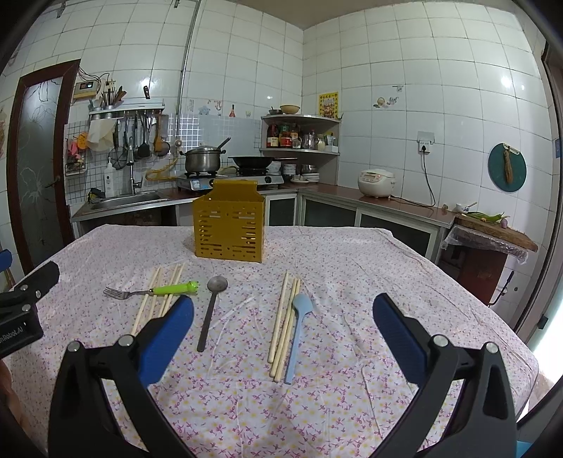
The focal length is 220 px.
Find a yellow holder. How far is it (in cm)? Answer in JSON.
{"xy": [227, 215], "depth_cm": 44.1}
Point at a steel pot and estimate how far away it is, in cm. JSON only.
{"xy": [204, 158], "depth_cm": 127.7}
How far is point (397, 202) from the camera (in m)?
1.372
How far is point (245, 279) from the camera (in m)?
0.395
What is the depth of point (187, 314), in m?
0.098
